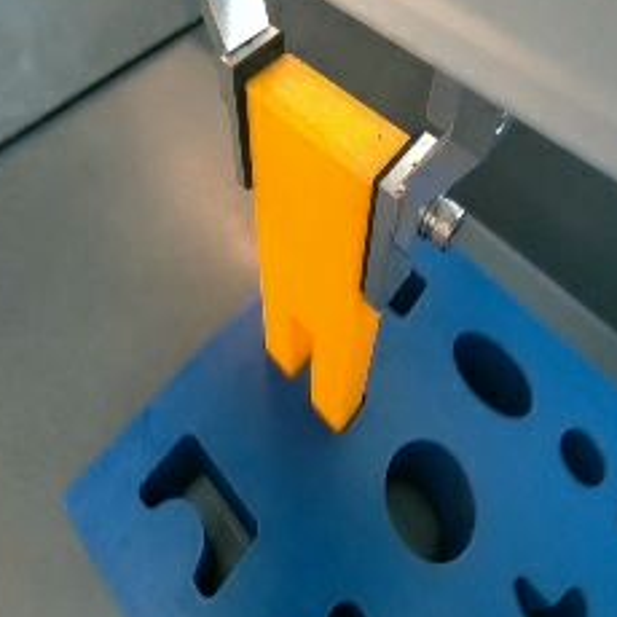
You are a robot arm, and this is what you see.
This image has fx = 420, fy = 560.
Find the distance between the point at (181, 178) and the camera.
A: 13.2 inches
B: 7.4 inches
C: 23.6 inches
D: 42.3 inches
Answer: A: 13.2 inches
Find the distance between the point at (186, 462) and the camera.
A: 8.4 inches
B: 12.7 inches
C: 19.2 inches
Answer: A: 8.4 inches
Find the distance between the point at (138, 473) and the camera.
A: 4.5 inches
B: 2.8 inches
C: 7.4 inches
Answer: C: 7.4 inches
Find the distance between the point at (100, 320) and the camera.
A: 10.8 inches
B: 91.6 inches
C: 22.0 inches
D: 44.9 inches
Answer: A: 10.8 inches
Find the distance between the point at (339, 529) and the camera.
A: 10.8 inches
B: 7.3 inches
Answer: B: 7.3 inches
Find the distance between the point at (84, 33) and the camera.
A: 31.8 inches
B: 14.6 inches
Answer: B: 14.6 inches
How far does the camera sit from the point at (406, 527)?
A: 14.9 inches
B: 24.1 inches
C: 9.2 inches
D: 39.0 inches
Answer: C: 9.2 inches
